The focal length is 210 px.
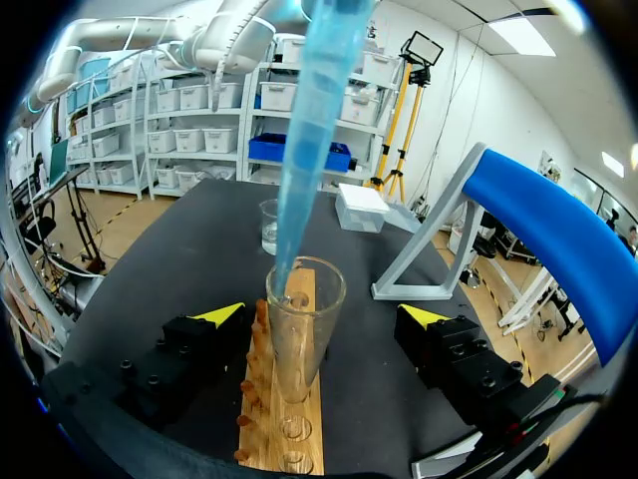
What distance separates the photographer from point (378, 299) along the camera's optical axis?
32.0 centimetres

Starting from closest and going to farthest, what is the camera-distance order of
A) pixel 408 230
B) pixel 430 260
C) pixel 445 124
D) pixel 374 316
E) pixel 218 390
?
pixel 218 390 < pixel 374 316 < pixel 430 260 < pixel 408 230 < pixel 445 124

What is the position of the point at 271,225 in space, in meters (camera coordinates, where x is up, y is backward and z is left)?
(0.013, -0.334, 0.084)

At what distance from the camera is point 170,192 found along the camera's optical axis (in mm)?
1777

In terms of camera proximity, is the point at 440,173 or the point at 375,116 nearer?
the point at 375,116

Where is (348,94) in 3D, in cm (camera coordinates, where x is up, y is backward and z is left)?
(103.5, -131.9, -18.6)

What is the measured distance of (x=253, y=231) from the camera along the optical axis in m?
0.418

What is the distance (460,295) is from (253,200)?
0.541 meters

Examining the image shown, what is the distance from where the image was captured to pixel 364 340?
0.828 feet

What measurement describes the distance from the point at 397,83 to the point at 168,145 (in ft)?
7.089

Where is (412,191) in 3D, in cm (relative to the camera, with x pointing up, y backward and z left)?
(52.5, -243.3, -110.9)

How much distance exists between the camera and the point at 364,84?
60.27 inches

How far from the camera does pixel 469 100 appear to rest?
1.741 meters

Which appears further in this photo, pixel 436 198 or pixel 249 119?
pixel 436 198

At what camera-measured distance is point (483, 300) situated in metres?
1.436

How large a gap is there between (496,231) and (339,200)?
3.007m

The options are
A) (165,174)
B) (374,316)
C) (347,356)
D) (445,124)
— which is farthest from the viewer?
(445,124)

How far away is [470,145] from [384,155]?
1597mm

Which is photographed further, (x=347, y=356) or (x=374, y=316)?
(x=374, y=316)

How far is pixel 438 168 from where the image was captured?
89.03 inches

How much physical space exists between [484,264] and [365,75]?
2364 millimetres

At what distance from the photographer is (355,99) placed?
4.415 feet

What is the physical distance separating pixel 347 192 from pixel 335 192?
1438mm
